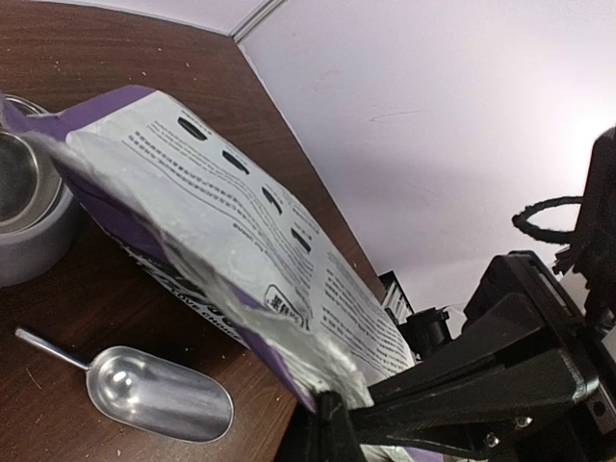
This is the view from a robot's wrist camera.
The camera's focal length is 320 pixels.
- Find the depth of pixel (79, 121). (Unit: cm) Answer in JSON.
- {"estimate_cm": 9.0}
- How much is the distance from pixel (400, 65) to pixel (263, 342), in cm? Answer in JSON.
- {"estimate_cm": 67.4}
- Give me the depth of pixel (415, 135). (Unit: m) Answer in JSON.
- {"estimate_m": 0.635}
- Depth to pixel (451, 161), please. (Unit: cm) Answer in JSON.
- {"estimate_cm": 62.3}
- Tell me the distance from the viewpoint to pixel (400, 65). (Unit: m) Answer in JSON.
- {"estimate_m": 0.597}
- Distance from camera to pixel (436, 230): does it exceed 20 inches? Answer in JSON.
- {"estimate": true}
